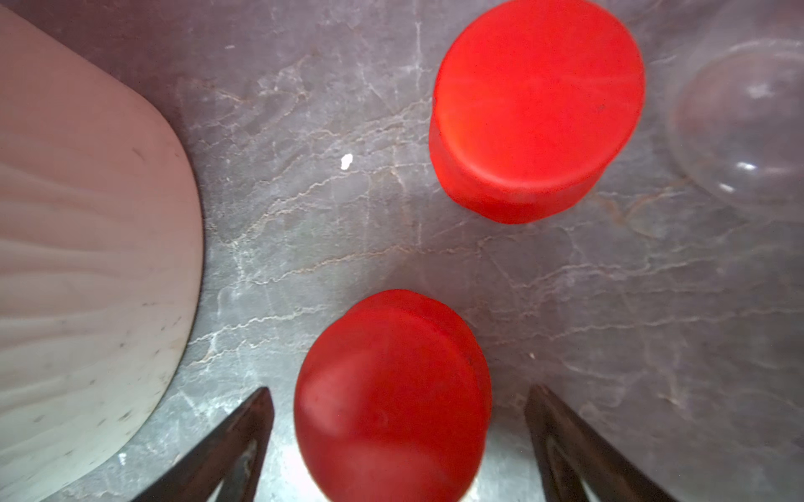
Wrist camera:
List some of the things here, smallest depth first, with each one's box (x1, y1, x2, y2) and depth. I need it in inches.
- red cylinder: [294, 290, 492, 502]; 3.4 in
- red cylinder: [429, 0, 645, 224]; 3.5 in

